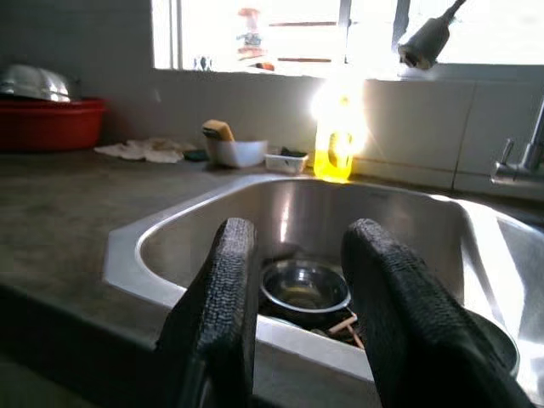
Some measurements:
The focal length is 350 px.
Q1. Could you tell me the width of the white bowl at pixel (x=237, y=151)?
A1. Approx. 5.3 cm.

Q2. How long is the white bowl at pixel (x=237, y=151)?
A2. Approx. 11.6 cm.

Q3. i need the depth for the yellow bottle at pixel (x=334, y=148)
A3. Approx. 65.5 cm.

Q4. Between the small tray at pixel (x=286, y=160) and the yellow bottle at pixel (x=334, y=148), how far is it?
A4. Approx. 9.8 cm.

